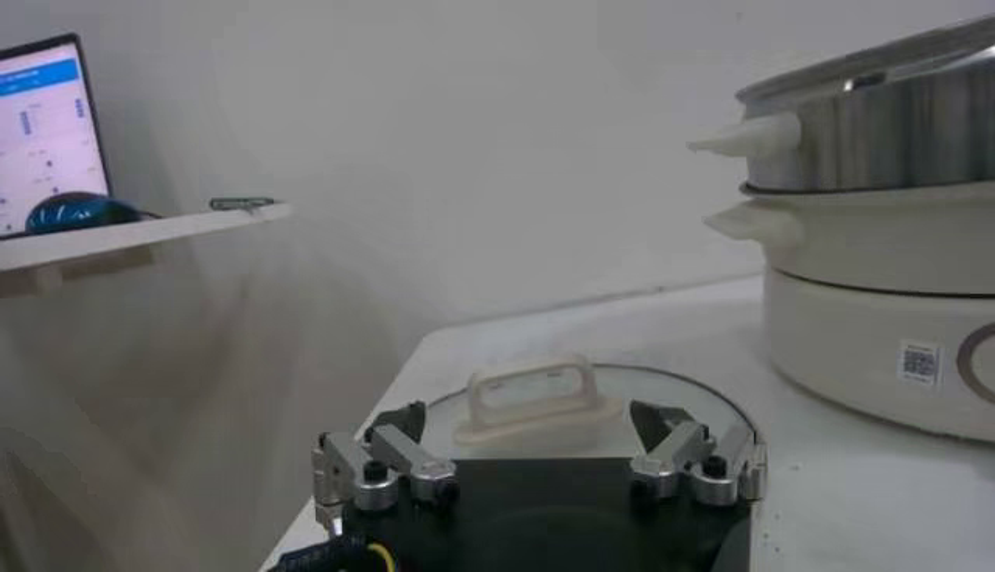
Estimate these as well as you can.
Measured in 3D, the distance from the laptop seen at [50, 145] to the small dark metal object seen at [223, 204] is 0.360 m.
